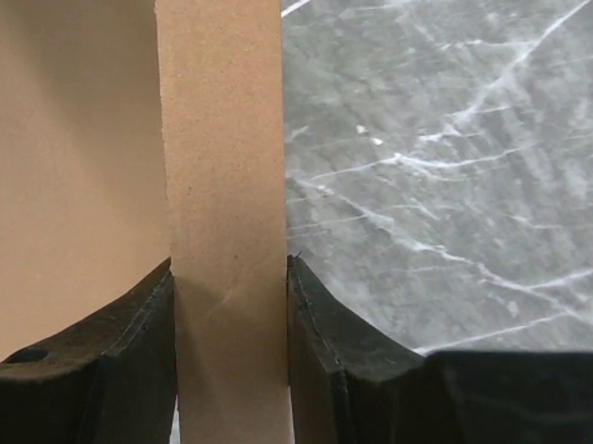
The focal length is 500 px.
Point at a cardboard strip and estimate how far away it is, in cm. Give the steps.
Position in the image: (219, 32)
Edges: (169, 211), (283, 207)
Size in pixels = sqrt((283 - 169)^2 + (211 - 207)^2) = 114 px
Physical size: about 2.8 cm
Depth = focal length * physical size / size in pixels = 500 * 2.8 / 114 = 12.3 cm
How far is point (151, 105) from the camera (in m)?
0.246
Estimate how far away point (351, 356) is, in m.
0.075
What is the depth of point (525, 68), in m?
0.254
